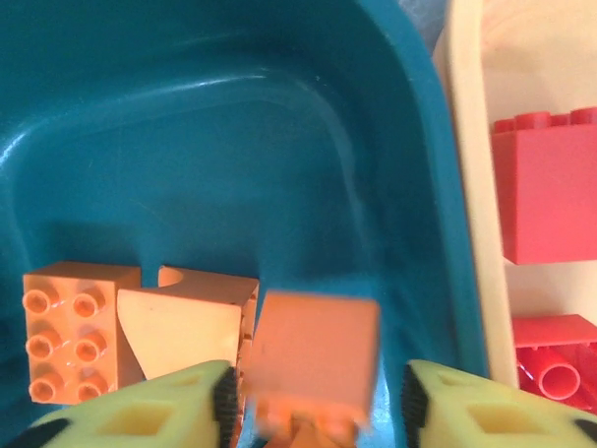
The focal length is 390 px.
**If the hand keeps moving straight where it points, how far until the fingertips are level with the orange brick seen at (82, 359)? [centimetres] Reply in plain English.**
Only counting the approach direction, the orange brick seen at (82, 359) is forward of the fingertip plane by 2.9 cm.

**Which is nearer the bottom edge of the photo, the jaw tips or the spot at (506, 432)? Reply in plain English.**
The spot at (506, 432) is nearer the bottom of the photo than the jaw tips.

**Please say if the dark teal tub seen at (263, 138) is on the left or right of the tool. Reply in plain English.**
Compared with the jaws, the dark teal tub seen at (263, 138) is off to the left.

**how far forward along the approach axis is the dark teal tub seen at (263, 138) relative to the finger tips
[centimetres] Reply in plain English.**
To be level with the dark teal tub seen at (263, 138), the gripper must still advance 6.9 cm.

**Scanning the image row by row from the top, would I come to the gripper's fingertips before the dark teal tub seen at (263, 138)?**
No.

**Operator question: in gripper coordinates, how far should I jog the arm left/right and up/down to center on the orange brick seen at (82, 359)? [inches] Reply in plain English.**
The alignment correction needed for the orange brick seen at (82, 359) in gripper coordinates is 3.2 in to the left and 0.9 in down.

